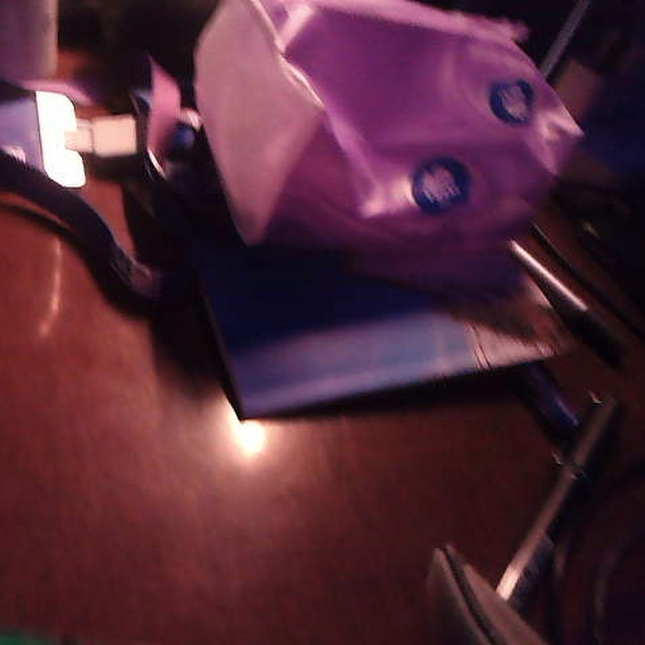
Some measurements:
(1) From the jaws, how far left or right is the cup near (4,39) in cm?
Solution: 11.2 centimetres left
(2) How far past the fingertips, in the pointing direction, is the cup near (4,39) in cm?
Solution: Approximately 24.3 centimetres
